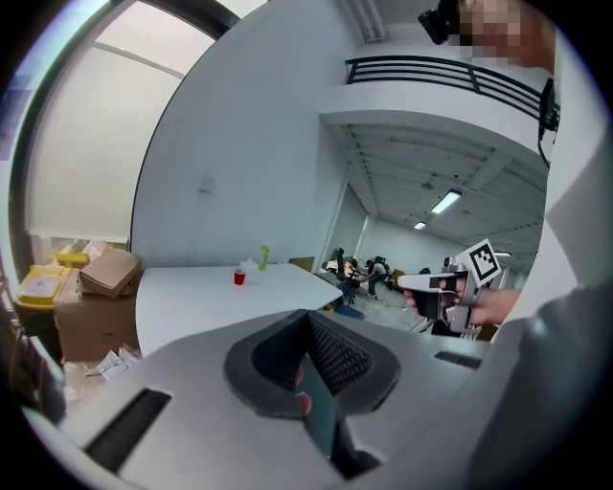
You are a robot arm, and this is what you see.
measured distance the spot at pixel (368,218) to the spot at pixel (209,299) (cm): 548
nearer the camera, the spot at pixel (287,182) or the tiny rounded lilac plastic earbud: Can't see any tiny rounded lilac plastic earbud
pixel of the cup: (239,278)
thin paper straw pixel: No thin paper straw in view
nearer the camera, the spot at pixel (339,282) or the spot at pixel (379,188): spot at pixel (339,282)
